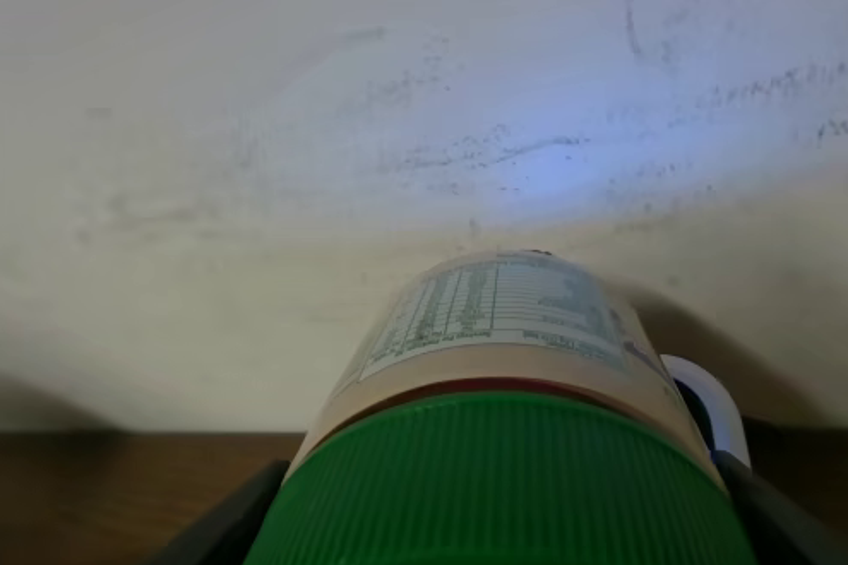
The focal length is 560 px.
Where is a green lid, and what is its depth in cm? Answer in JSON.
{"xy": [490, 502], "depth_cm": 5.5}
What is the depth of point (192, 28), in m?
0.16
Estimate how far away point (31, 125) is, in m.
0.20
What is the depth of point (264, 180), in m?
0.19
